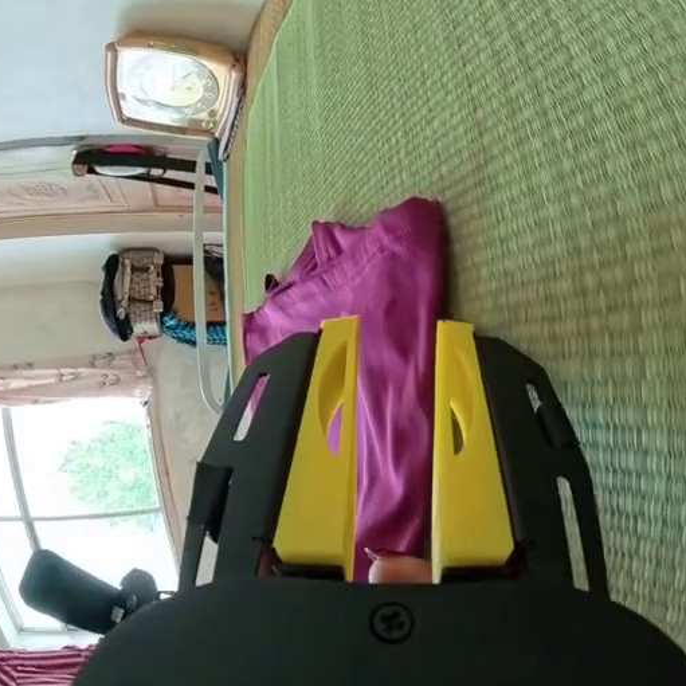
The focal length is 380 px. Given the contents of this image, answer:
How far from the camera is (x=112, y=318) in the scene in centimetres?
222.8

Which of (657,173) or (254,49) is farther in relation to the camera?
(254,49)

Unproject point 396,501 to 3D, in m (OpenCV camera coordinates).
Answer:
(0.030, 0.094, 0.210)

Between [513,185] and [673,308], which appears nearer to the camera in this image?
[673,308]

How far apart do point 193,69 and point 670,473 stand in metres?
1.189

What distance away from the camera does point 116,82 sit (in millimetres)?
815

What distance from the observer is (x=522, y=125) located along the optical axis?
5.43 inches

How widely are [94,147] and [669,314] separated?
167.6 centimetres

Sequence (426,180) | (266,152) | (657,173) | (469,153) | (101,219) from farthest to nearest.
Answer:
(101,219), (266,152), (426,180), (469,153), (657,173)

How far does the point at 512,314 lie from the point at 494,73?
12.2 centimetres

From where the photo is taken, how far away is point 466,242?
0.181 metres

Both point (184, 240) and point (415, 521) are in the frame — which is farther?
point (184, 240)

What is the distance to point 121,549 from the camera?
120.53 inches

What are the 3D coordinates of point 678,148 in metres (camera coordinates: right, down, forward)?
(0.105, -0.062, 0.079)

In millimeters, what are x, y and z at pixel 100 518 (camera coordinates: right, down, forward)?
(-2350, 1651, 3003)

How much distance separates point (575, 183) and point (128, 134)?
4.993 ft

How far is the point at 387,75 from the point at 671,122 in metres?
0.222

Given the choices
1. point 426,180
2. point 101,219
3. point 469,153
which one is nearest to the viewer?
point 469,153

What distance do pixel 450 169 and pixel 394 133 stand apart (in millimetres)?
77

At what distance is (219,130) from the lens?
1.073 meters

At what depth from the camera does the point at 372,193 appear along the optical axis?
0.900 feet

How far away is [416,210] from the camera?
19.2 cm

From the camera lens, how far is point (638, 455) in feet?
0.330
